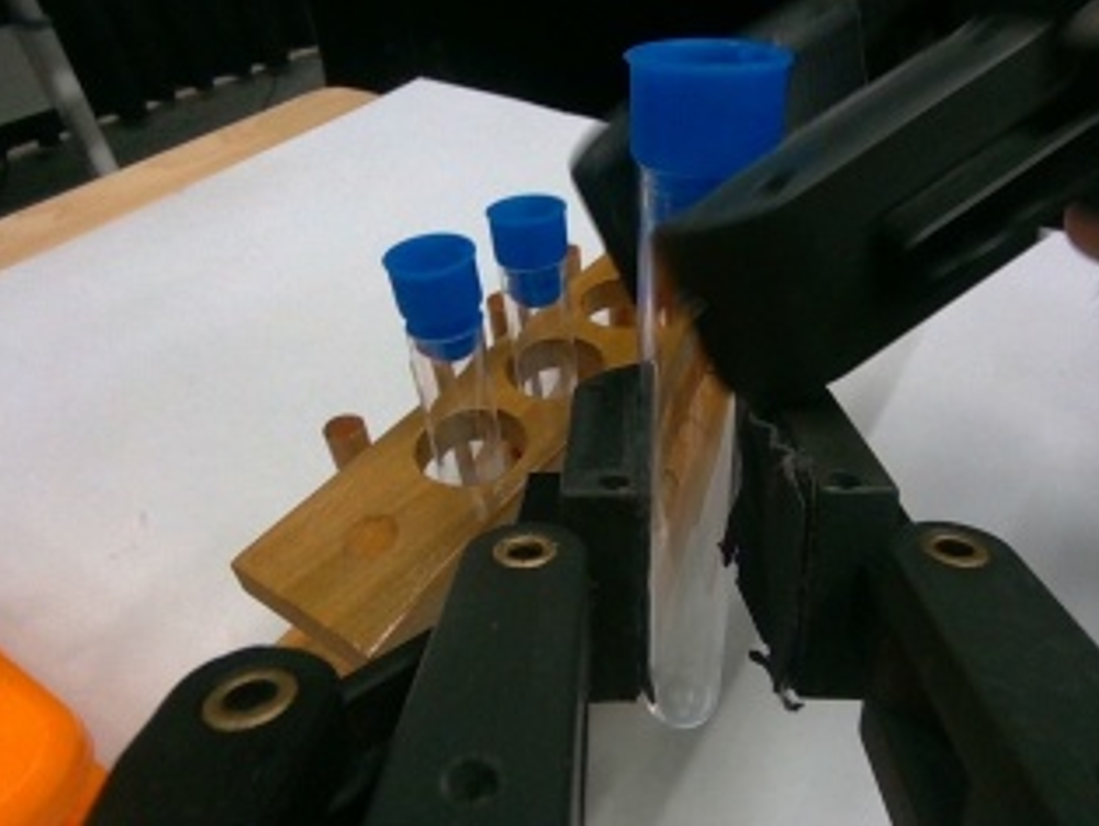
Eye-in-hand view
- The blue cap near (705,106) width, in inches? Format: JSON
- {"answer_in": 0.5}
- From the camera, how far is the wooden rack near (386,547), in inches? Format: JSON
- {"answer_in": 5.4}
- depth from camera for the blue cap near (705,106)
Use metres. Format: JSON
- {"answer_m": 0.064}
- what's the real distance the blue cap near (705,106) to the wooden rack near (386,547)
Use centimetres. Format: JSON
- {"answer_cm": 10.2}
